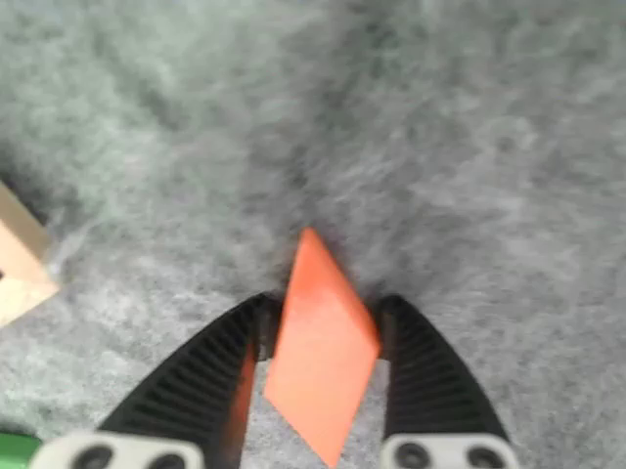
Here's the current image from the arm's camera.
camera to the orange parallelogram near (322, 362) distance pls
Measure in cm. 11.4
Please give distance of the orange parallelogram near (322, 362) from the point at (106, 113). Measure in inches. 3.0
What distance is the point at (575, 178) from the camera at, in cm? 9.5
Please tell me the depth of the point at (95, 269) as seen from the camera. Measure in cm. 11.5
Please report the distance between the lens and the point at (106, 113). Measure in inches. 3.7
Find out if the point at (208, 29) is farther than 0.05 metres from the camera Yes
